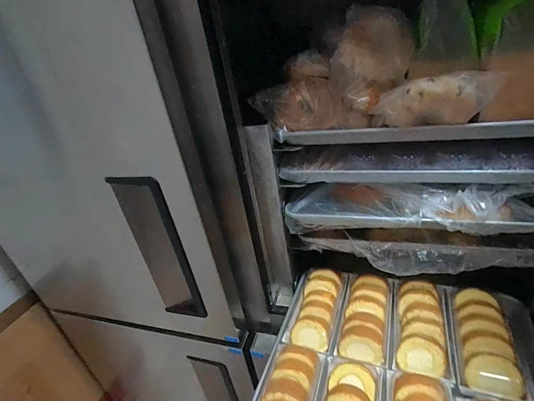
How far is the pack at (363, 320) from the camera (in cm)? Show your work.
Edges: (368, 275), (360, 361)
True span: about 15.7 cm
Span in pixels = sqrt((368 - 360)^2 + (361 - 275)^2) = 86 px
Focal length: about 310 px
Depth = focal length * true span / span in pixels = 310 * 15.7 / 86 = 56.6 cm
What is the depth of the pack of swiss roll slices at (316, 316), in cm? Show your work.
Edges: (328, 269), (307, 347)
True span: about 15.8 cm
Span in pixels = sqrt((328 - 307)^2 + (347 - 269)^2) = 81 px
Depth = focal length * true span / span in pixels = 310 * 15.8 / 81 = 60.5 cm
